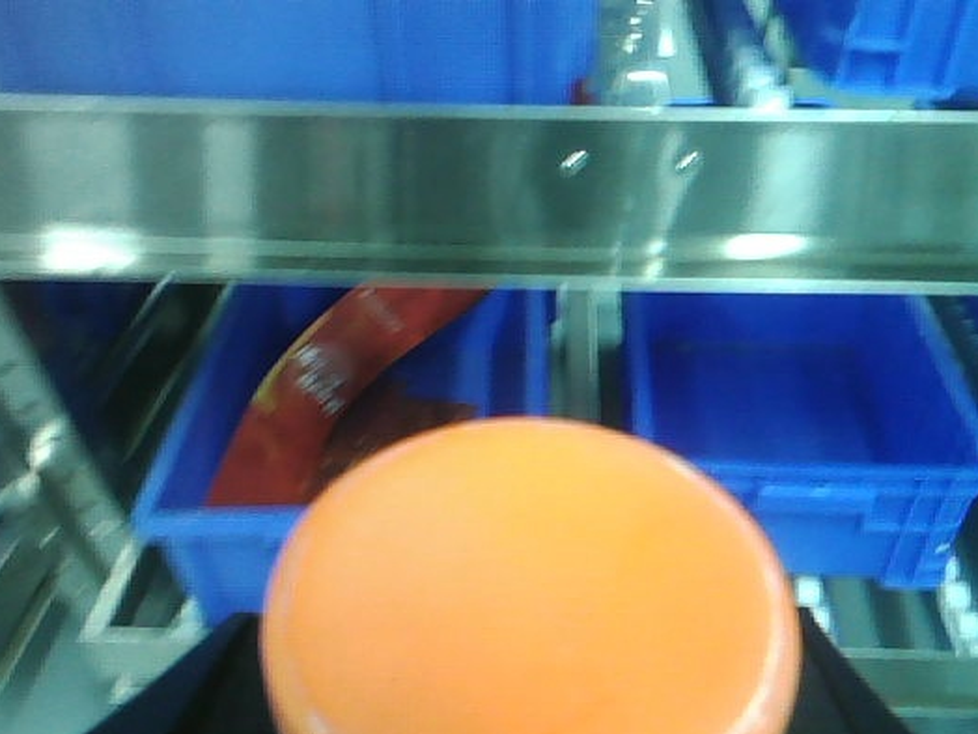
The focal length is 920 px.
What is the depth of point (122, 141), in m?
0.470
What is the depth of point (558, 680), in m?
0.078
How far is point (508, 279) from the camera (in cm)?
49.6
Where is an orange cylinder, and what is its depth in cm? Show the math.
Location: (529, 635)
Edges: (262, 656), (799, 656)
Size in the image = 799 − 262 = 537 px
Real size ≈ 4.8 cm
Depth = focal length × real size / size in the image = 920 × 4.8 / 537 = 8.2 cm
